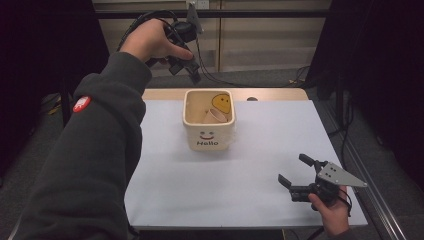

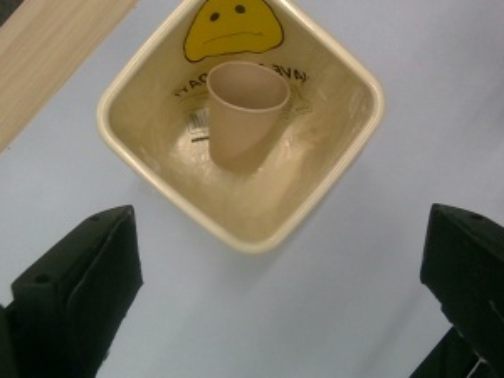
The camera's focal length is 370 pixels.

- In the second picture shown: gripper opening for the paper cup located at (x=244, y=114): 6 cm
